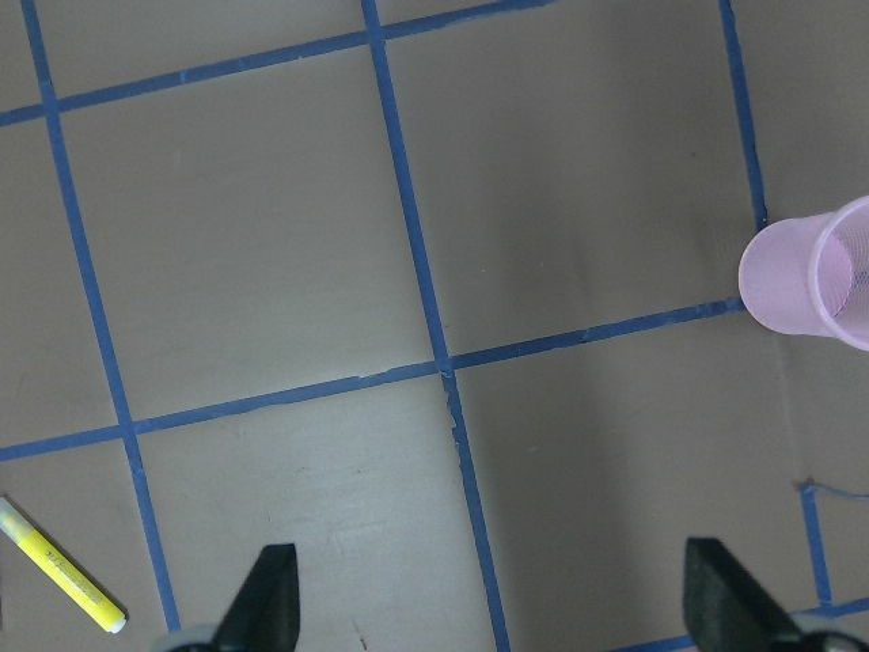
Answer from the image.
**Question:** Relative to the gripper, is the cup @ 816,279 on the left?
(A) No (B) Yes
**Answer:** (A)

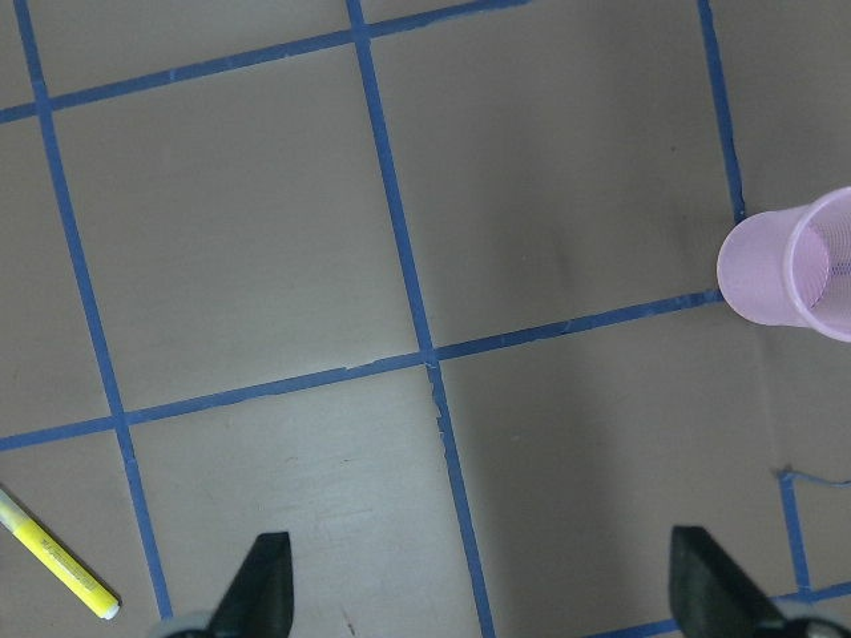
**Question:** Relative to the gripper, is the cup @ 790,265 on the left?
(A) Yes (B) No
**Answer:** (B)

